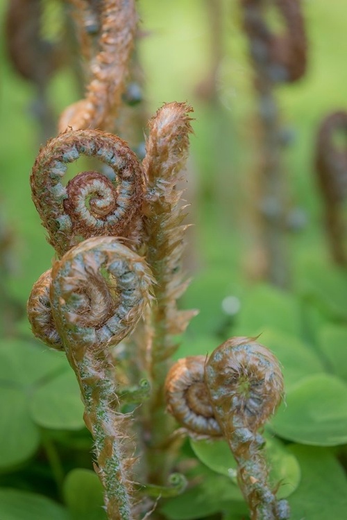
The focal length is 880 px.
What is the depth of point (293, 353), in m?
0.313
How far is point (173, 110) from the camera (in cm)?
23.1
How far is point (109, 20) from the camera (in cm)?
25.7
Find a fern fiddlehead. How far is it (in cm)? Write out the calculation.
Location: (87, 190)
Edges: (80, 130), (91, 236)
Apparent size = √((91 − 80)² + (236 − 130)²) = 107 px
Physical size ≈ 2.7 cm
Distance from the camera = focal length × physical size / apparent size = 880 × 2.7 / 107 = 22.2 cm
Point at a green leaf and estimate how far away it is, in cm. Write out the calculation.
Location: (273, 456)
Edges: (193, 449), (300, 473)
Apparent size = √((300 − 193)² + (473 − 449)²) = 110 px
Physical size ≈ 3.2 cm
Distance from the camera = focal length × physical size / apparent size = 880 × 3.2 / 110 = 25.6 cm
